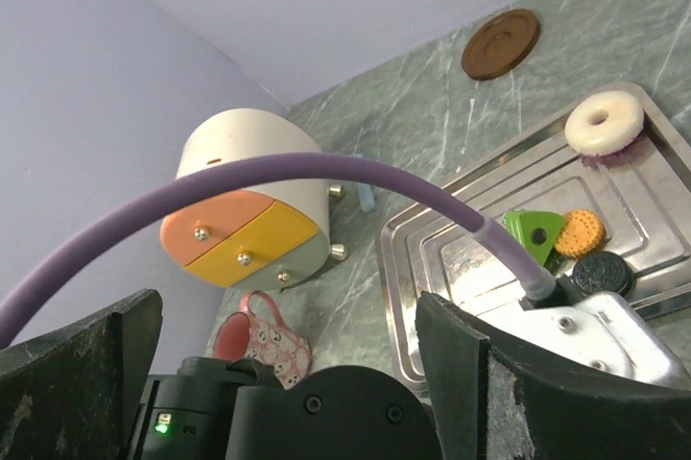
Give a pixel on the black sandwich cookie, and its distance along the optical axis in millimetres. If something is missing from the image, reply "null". column 601, row 272, 410 mm
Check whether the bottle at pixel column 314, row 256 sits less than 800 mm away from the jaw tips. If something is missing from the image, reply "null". null
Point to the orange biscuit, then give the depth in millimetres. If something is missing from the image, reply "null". column 579, row 233, 440 mm
